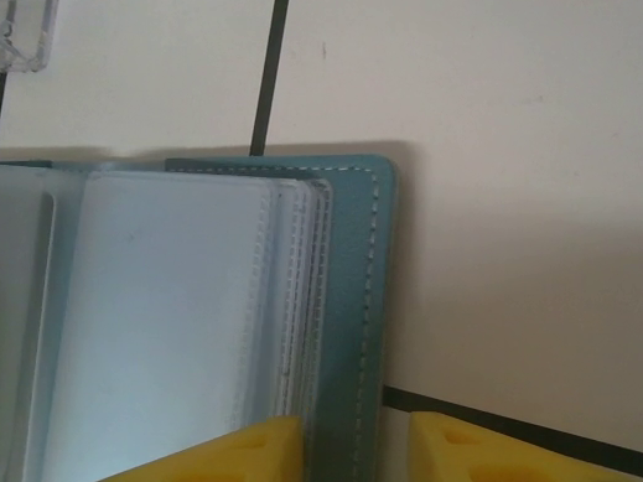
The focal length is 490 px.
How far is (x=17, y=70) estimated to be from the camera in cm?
15.6

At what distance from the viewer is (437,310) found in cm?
9.3

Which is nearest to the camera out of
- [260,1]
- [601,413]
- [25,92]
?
[601,413]

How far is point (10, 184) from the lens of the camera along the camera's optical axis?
13.7 cm

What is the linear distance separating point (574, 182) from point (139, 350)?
94mm

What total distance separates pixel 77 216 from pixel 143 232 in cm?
2.4

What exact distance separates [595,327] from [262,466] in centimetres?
5.9

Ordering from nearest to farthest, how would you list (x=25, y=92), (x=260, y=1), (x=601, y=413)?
(x=601, y=413)
(x=260, y=1)
(x=25, y=92)

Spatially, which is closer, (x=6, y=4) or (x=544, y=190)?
(x=544, y=190)

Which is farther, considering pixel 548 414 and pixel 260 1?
pixel 260 1

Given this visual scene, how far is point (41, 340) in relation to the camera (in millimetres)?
126

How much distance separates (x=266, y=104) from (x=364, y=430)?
0.243 feet

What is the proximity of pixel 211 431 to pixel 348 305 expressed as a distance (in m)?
0.04

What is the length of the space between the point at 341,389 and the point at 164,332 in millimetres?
41

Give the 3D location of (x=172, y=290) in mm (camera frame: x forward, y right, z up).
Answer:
(105, -31, -11)

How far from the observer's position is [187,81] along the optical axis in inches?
4.95

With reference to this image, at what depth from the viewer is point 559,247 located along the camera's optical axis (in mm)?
84

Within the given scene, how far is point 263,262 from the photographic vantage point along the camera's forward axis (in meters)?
0.10

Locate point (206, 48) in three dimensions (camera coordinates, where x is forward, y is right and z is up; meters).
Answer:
(0.124, -0.028, 0.047)

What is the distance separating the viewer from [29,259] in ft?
0.43

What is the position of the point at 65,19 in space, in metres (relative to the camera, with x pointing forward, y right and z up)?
(0.149, -0.075, 0.065)

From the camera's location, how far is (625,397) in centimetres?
7.7
